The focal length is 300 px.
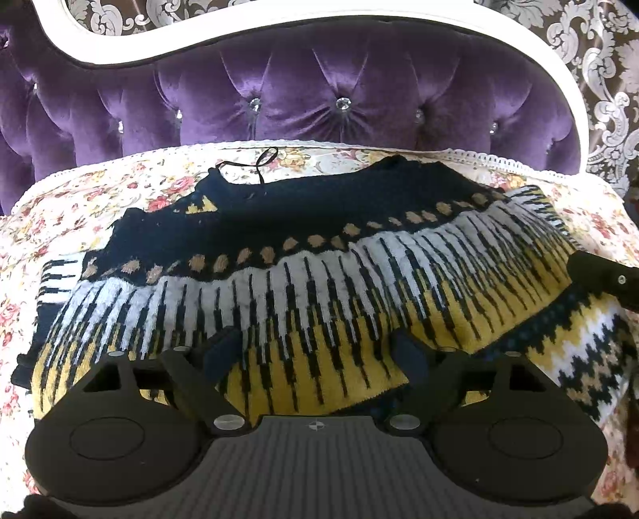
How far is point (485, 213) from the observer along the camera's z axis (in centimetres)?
18.4

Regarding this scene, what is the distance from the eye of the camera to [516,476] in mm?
37

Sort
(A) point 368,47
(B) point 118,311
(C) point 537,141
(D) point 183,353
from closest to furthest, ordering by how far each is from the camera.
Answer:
1. (D) point 183,353
2. (B) point 118,311
3. (A) point 368,47
4. (C) point 537,141

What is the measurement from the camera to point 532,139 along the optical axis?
26.5cm

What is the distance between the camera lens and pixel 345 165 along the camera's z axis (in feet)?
0.868

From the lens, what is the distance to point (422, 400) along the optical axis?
2.52 inches

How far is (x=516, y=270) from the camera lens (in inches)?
6.09

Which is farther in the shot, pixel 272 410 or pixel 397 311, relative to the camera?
pixel 397 311

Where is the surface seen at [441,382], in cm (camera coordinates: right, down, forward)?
(3.4, 3.1, 7.1)

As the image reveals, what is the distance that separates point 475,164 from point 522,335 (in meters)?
0.212

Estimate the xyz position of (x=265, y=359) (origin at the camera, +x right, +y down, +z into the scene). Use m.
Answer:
(-0.022, 0.040, 0.124)

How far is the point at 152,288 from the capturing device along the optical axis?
5.57 inches

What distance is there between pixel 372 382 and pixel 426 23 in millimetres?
332

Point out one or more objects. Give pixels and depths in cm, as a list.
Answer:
- sweater (320, 272): 15.1 cm

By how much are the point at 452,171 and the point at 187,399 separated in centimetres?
25.5

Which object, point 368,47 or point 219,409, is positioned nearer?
point 219,409

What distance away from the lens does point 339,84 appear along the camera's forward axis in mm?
254
